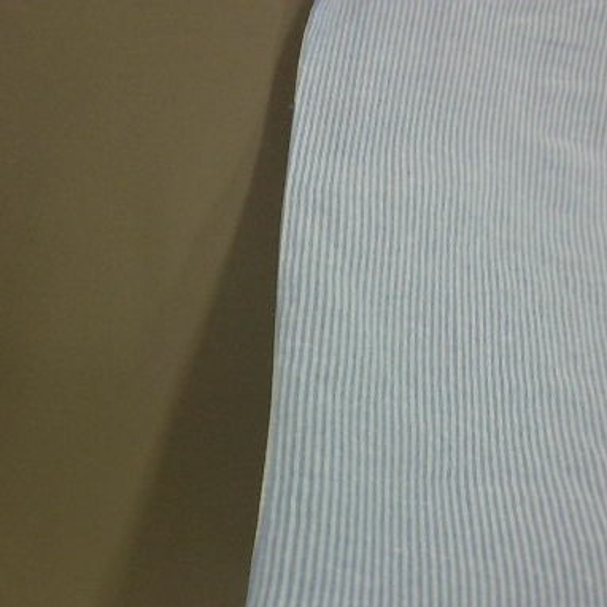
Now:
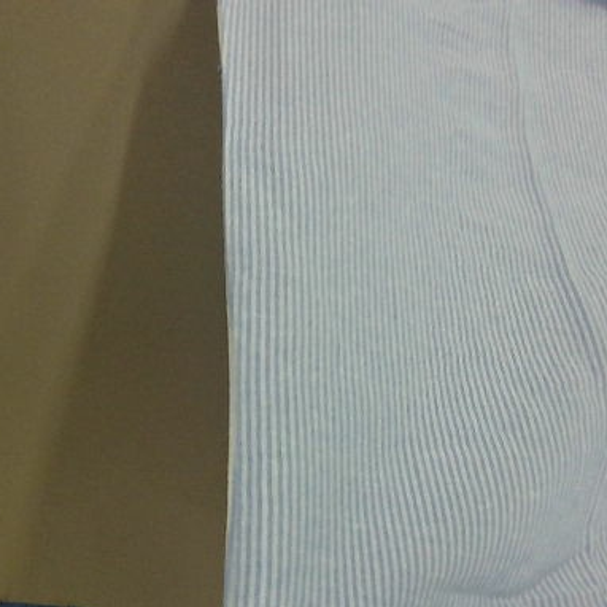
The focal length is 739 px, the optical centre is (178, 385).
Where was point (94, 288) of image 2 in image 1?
[175, 334]
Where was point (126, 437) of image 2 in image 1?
[203, 510]
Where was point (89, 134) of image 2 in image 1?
[178, 159]
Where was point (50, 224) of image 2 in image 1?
[127, 260]
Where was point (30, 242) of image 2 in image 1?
[105, 279]
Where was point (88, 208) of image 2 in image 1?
[172, 243]
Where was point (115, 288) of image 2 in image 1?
[198, 335]
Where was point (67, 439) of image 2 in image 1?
[135, 508]
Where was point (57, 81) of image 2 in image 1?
[145, 100]
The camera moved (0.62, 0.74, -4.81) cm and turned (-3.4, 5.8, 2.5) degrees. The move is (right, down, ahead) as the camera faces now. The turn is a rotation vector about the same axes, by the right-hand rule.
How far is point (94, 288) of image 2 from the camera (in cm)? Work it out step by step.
Same point in image 1: (175, 334)
Lens distortion: small
Without the rotation = (175, 334) rotated by (3.4, -5.8, -2.5) degrees = (96, 291)
Shift in y = 291 − 288 = 3 px, too small to triangulate
Depth ≈ 32.7 cm
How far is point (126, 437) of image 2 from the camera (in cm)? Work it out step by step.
Same point in image 1: (203, 510)
Lens distortion: small
Without the rotation = (203, 510) rotated by (3.4, -5.8, -2.5) degrees = (133, 466)
Shift in y = 466 − 437 = 29 px
Pixels from centre = 466 − 385 = 81 px
Depth = (focal length × move down − pixels from centre × move ahead) ÷ shift = (739 × 0.74 − 81 × (-4.81)) ÷ 29 = (546.86 − (-389.61)) ÷ 29 = 936.47 ÷ 29 = 32.3 cm
